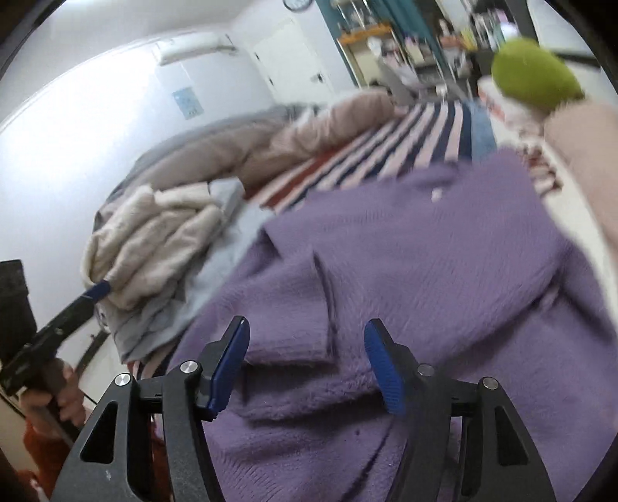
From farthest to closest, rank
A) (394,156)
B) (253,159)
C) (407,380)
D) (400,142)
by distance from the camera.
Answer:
(253,159) > (400,142) > (394,156) > (407,380)

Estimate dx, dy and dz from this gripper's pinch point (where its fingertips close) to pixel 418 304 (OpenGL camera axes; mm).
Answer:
(73, 9, -8)

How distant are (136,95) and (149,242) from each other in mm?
2670

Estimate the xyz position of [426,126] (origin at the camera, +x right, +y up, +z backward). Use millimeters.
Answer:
(408, 445, -613)

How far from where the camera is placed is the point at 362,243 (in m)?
0.20

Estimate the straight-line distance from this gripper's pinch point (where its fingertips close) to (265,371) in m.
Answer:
0.06

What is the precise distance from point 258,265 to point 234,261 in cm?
7.1

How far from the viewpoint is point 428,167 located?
37.5 centimetres

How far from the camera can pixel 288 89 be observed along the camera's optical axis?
2812mm

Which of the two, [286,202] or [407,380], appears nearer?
[407,380]

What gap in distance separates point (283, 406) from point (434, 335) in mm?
106

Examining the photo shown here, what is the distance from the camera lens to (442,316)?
0.403 ft

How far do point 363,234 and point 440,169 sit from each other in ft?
0.90

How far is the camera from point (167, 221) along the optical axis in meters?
0.32

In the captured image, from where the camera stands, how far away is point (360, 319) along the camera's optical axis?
0.14m

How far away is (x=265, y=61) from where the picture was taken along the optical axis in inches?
100.91

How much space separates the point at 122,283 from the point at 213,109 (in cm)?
296.5

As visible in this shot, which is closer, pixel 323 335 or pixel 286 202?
pixel 323 335

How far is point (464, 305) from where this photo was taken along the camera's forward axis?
0.12m

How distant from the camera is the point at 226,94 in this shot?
8.006 feet

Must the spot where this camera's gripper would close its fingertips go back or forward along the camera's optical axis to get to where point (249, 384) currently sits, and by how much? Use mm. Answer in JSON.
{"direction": "forward", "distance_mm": 28}

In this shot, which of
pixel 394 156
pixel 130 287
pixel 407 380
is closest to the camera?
pixel 407 380

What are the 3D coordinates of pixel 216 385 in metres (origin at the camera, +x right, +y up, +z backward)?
(-0.029, -0.042, -0.068)

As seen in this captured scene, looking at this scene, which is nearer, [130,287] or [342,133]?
[130,287]

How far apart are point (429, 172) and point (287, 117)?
2.003 feet

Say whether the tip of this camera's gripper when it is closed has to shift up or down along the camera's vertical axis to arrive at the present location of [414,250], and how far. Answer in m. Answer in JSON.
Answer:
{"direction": "up", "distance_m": 0.046}

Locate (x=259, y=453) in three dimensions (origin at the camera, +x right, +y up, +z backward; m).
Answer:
(-0.033, -0.144, -0.133)
